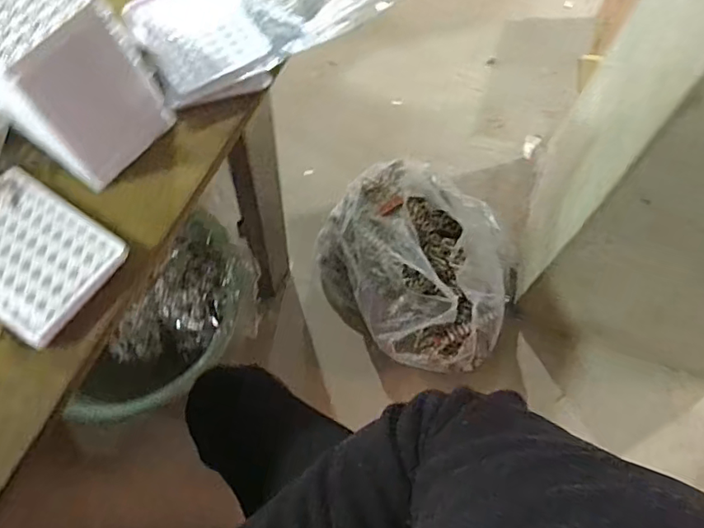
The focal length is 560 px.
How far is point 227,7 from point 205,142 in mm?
162

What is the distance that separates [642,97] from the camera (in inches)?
31.66

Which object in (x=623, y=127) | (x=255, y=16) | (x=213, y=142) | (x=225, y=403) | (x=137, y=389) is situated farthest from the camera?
(x=137, y=389)

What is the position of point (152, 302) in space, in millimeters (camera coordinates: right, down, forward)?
(-381, 74, 1047)

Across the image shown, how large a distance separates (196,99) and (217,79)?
0.026 metres

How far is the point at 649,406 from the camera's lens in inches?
44.38

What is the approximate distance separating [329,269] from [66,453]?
0.617m

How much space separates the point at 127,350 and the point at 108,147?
2.259 feet

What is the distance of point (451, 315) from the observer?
1063 mm

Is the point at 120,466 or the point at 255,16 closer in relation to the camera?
the point at 255,16

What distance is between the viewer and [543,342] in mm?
1153

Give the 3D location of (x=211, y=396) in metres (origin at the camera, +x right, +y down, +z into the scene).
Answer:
(-0.164, 0.154, 0.640)

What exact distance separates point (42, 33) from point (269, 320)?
2.801 feet

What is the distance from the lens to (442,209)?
1.124 m

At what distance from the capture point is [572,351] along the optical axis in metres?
1.139

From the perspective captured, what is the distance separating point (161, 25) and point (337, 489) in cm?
45.0

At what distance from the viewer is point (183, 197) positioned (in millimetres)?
467

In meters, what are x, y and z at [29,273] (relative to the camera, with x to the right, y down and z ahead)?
(-0.246, 0.007, 0.412)

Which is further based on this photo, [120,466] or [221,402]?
[120,466]

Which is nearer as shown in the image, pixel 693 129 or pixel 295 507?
pixel 295 507

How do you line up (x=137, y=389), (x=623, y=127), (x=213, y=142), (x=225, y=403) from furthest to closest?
(x=137, y=389) → (x=623, y=127) → (x=225, y=403) → (x=213, y=142)

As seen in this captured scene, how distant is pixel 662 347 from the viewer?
1.064 meters

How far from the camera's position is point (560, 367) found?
1158 mm
